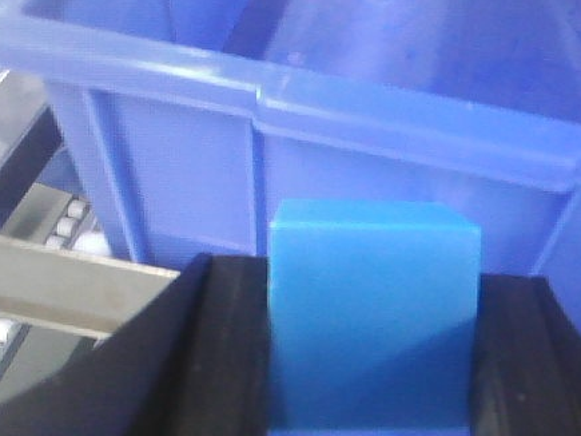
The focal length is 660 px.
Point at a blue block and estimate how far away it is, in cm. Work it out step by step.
Pixel: (370, 313)
Edges: (373, 202), (373, 429)
Apparent size = 429 - 202 = 227 px
Real size ≈ 3.9 cm
Depth = focal length · real size / apparent size = 660 · 3.9 / 227 = 11.3 cm
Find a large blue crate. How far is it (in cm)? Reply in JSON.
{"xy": [386, 147], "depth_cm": 26.2}
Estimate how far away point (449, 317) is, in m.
0.105
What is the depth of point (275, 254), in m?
0.103
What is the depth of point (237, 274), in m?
0.109
